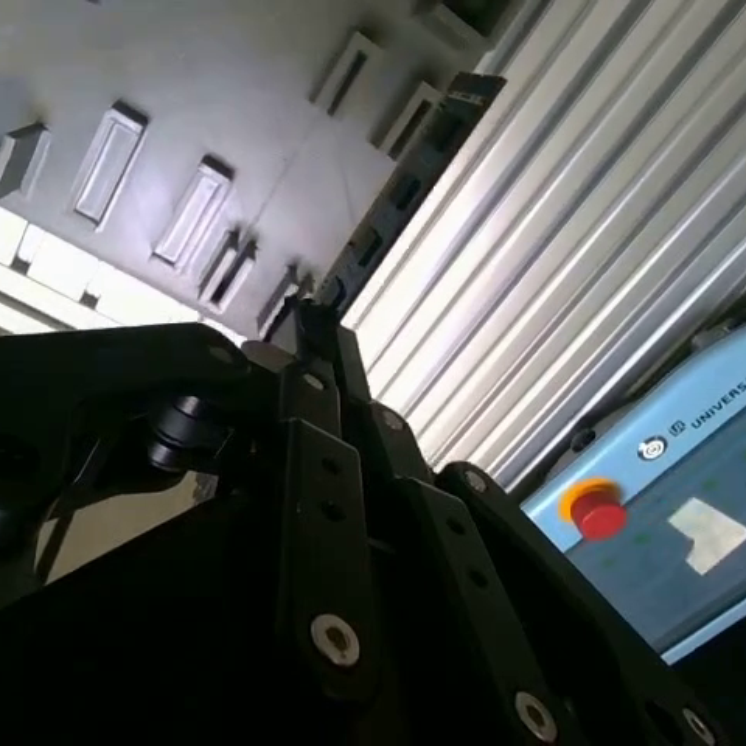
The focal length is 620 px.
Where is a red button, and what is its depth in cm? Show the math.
Position in the image: (599, 513)
Endpoints: (587, 493), (611, 536)
Size in pixels = √((611 − 587)² + (536 − 493)²) = 49 px
True size ≈ 3.0 cm
Distance = focal length × true size / size in pixels = 620 × 3.0 / 49 = 38.0 cm
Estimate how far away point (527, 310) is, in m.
0.357
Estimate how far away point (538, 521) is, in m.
0.380
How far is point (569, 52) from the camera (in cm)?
29.2
